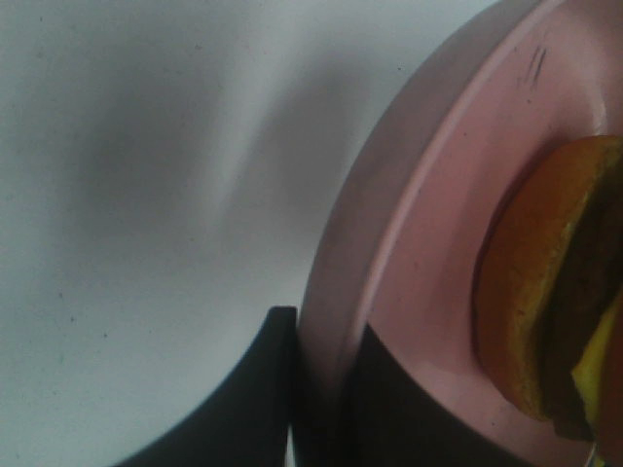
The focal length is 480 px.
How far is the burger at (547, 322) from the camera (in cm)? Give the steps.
Real span ≈ 8.3 cm
Opposite edges: (547, 157), (547, 419)
Apparent span = 419 − 157 = 262 px
Distance from the camera = focal length × real span ÷ apparent span = 480 × 8.3 ÷ 262 = 15.2 cm
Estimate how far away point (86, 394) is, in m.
0.196
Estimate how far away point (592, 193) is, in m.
0.144
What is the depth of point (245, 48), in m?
0.217
